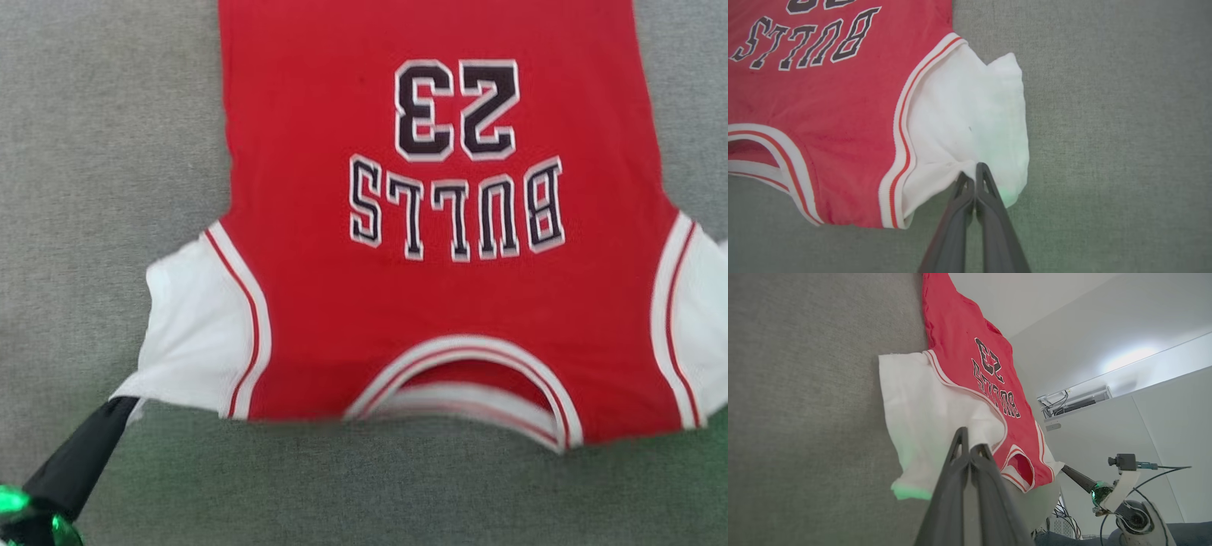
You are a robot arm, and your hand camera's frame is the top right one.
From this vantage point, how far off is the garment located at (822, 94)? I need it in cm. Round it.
17 centimeters.
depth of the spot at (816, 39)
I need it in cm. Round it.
18 centimeters.
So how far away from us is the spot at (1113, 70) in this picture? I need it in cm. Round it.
15 centimeters.
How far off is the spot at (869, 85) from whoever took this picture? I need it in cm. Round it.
16 centimeters.
